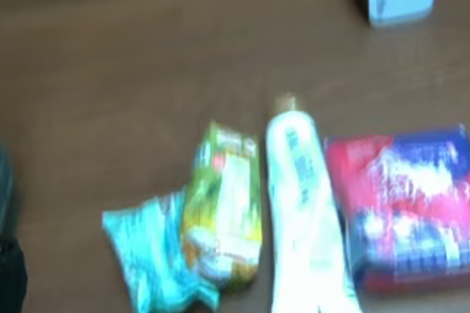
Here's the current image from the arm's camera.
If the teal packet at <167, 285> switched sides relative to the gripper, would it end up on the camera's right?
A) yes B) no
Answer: A) yes
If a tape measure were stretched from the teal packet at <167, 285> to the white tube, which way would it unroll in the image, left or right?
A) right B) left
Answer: A) right
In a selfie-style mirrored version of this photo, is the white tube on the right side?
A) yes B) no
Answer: B) no
